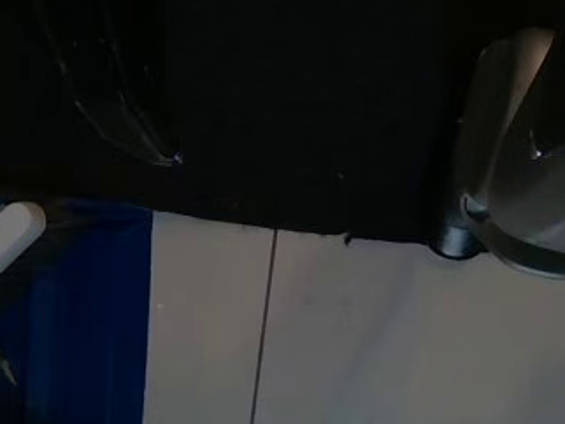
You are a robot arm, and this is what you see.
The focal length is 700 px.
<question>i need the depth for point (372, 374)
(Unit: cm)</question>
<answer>64.5cm</answer>
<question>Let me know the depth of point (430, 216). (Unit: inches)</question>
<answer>25.1in</answer>
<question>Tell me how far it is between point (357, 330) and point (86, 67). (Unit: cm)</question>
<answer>59.2cm</answer>
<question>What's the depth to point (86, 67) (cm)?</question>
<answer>7.9cm</answer>
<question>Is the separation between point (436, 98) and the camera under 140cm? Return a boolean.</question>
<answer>True</answer>
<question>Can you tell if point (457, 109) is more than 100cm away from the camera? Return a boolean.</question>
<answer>False</answer>
